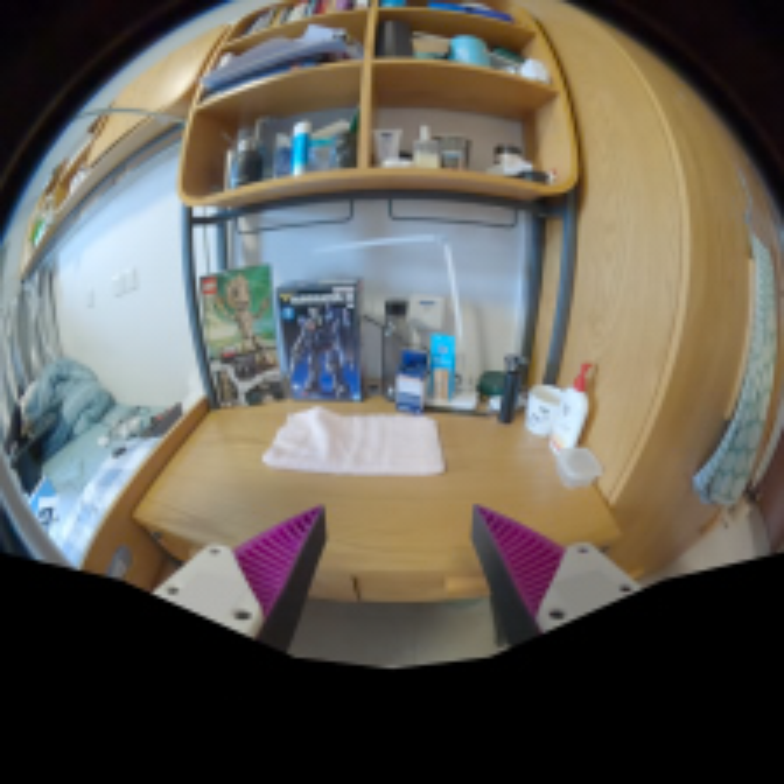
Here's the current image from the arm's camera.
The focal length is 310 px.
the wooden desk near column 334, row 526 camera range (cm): 44.6
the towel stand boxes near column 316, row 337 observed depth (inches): 27.9
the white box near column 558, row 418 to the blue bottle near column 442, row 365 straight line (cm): 29.4
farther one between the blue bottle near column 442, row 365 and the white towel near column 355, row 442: blue bottle
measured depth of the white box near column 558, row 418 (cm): 57.6
